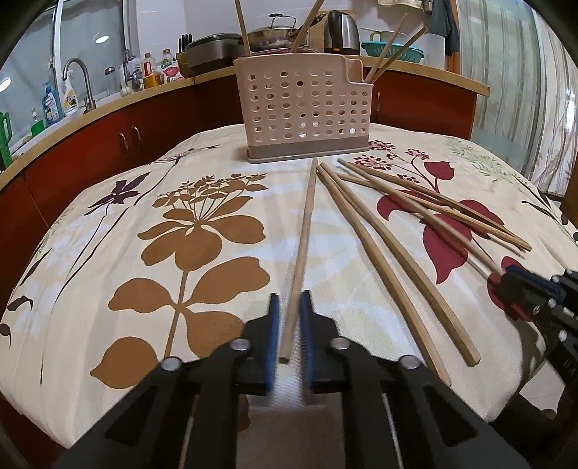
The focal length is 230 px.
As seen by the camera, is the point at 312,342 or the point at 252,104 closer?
the point at 312,342

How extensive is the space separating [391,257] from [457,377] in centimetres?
9.5

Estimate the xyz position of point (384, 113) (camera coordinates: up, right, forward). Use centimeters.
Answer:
(39.7, 31.0, 61.3)

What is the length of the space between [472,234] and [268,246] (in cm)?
18.9

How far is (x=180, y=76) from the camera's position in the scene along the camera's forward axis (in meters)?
0.875

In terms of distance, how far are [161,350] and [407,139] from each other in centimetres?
47.6

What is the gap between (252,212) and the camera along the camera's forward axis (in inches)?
8.07

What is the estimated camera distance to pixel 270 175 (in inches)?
10.25

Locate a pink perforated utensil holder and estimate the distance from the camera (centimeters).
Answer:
(305, 107), 25.4 centimeters

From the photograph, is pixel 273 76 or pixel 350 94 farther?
pixel 350 94

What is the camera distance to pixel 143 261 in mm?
165

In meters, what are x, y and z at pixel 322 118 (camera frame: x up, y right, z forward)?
(0.154, 0.045, 0.268)

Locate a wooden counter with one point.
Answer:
(102, 104)

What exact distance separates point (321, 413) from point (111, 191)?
1.422 ft

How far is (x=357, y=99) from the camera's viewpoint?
259 mm

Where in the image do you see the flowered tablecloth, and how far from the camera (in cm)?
(102,254), 17.6 cm

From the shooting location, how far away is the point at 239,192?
0.236 metres

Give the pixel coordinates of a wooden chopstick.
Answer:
(305, 225)

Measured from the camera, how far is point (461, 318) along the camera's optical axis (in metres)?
0.105

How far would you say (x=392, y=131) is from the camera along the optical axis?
1.352 ft

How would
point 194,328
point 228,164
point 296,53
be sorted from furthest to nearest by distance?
point 228,164 → point 296,53 → point 194,328
